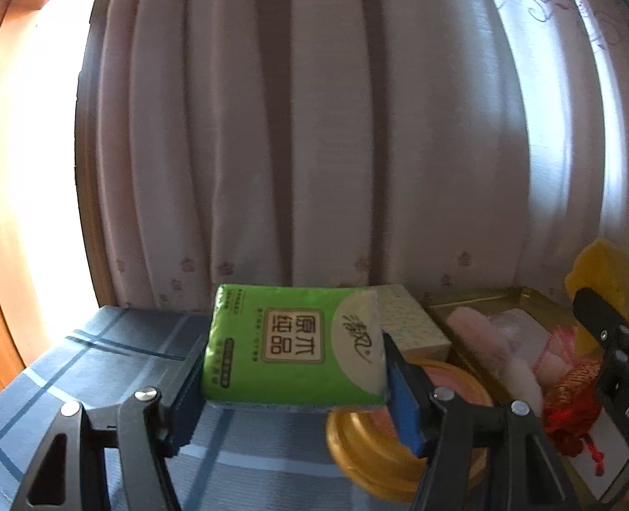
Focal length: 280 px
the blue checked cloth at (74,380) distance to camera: 19.0 centimeters
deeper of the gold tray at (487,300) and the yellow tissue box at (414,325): the gold tray
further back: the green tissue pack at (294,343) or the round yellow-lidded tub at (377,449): the round yellow-lidded tub
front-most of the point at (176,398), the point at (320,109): the point at (176,398)
